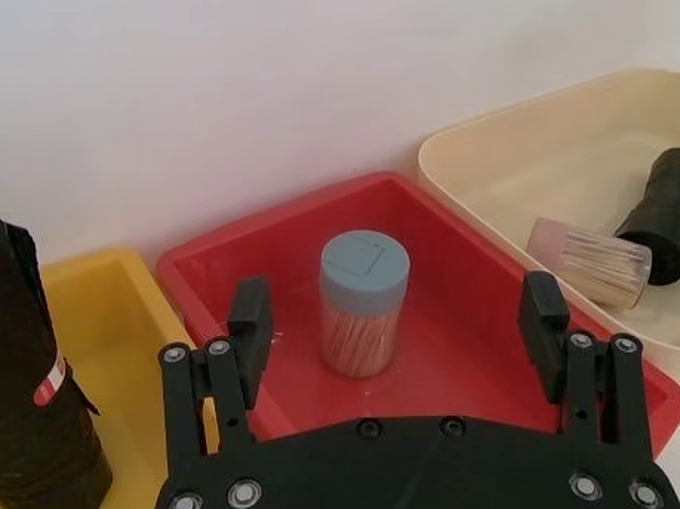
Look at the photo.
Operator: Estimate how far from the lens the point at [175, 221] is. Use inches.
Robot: 13.8 inches
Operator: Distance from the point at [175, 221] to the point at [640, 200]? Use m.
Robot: 0.404 metres
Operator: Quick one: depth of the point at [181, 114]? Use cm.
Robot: 31.7 centimetres
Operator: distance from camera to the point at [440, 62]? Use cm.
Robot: 41.5 centimetres
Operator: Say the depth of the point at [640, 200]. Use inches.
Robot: 20.1 inches
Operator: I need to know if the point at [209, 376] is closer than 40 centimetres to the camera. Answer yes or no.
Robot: yes
